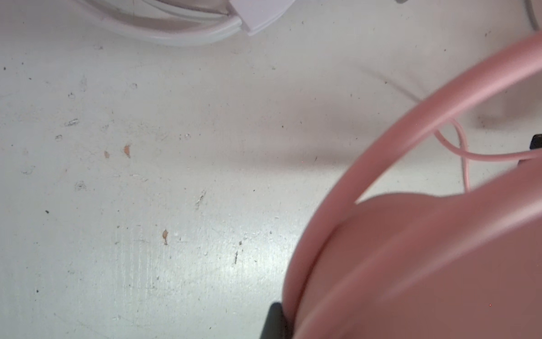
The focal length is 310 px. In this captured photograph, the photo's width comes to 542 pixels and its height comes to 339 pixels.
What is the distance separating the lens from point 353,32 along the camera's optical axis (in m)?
0.242

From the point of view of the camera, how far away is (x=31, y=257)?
8.32 inches

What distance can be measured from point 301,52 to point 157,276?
0.192 metres

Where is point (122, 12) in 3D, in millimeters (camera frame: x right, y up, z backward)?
(-94, 94, -196)

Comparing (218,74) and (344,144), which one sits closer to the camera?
(218,74)

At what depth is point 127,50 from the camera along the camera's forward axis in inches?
7.92

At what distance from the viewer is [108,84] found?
0.663 ft

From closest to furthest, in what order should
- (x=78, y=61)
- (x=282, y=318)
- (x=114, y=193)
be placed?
(x=282, y=318) < (x=78, y=61) < (x=114, y=193)

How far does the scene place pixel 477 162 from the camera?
0.307m

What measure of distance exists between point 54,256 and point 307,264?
20.3cm

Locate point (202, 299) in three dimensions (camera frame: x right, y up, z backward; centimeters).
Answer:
(-5.2, -9.4, -25.1)

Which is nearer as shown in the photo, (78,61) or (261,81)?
(78,61)

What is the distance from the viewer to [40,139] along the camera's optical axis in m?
0.199

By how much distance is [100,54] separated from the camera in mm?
197

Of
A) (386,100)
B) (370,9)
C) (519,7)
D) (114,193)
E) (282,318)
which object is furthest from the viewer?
(519,7)

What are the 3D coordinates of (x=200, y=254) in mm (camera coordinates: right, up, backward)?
(-53, -60, -243)

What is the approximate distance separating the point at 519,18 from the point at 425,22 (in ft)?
0.403

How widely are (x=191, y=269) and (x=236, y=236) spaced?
0.040 meters

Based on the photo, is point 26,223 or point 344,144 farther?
point 344,144

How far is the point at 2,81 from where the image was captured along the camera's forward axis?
187 mm

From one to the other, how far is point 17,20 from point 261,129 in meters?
0.159

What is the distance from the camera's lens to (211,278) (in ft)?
0.818

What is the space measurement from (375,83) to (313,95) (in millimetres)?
60
